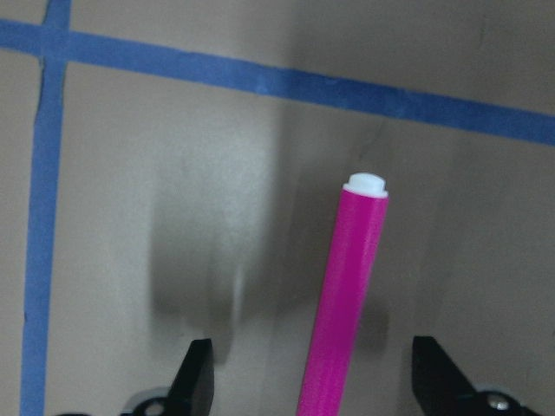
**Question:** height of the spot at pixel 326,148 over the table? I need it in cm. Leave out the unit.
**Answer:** 0.0

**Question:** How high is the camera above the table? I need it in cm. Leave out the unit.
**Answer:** 14.6

